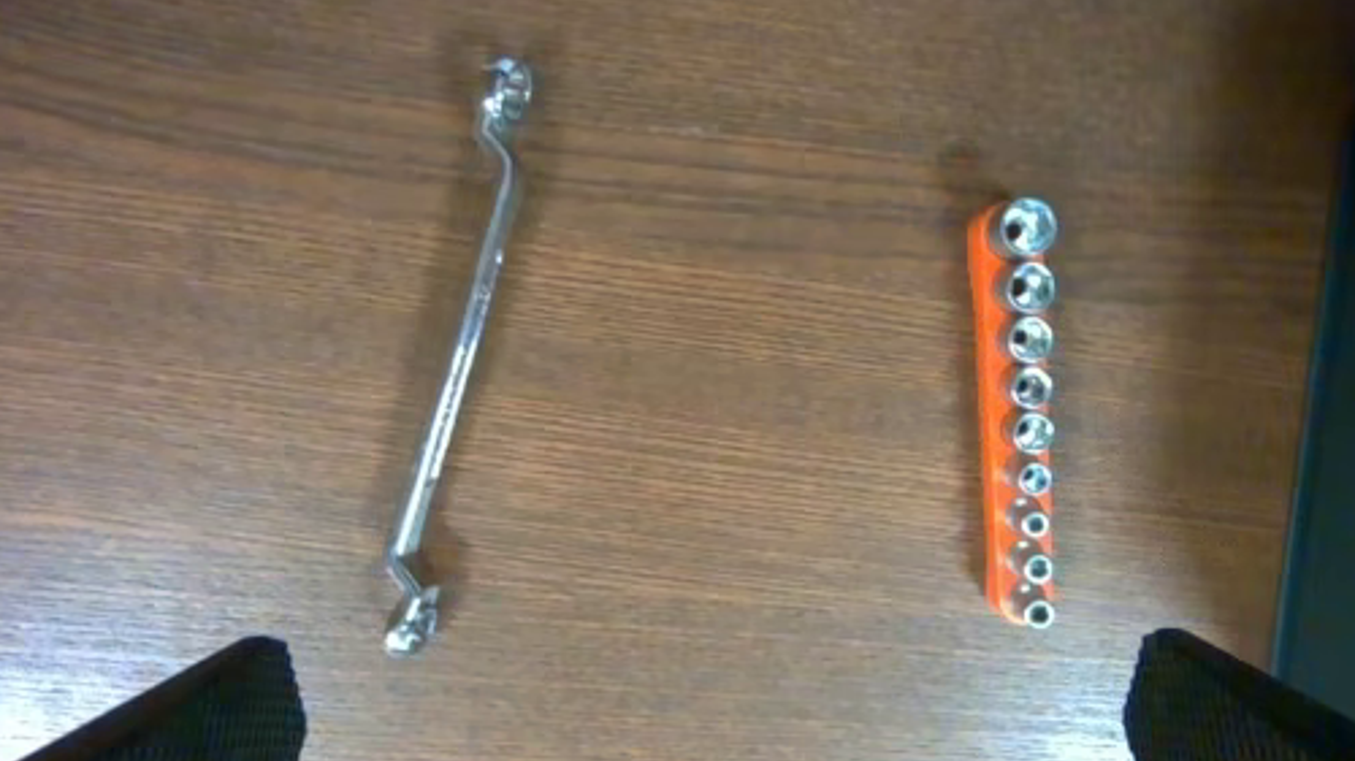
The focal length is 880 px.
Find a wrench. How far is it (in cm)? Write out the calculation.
Pixel: (505, 101)
Endpoints: (398, 657), (516, 59)
Apparent size = √((516 - 398)² + (657 - 59)²) = 610 px
Real size ≈ 16.6 cm
Distance from the camera = focal length × real size / apparent size = 880 × 16.6 / 610 = 23.9 cm
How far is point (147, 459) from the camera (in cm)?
24.3
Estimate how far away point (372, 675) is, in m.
0.251
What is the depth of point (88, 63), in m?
0.236
